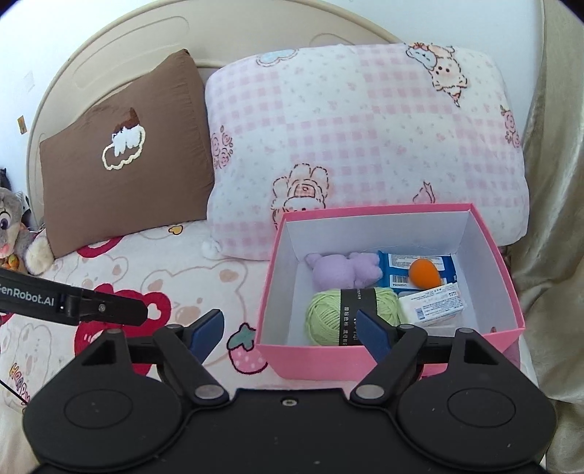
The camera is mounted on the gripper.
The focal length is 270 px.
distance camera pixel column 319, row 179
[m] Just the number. 0.421
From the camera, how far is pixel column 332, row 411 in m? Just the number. 0.051
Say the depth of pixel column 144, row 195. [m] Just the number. 0.527
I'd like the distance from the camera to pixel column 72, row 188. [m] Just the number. 0.526
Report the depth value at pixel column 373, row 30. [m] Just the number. 0.371
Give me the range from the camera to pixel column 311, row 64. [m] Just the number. 0.381
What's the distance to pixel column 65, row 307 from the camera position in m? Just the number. 0.098
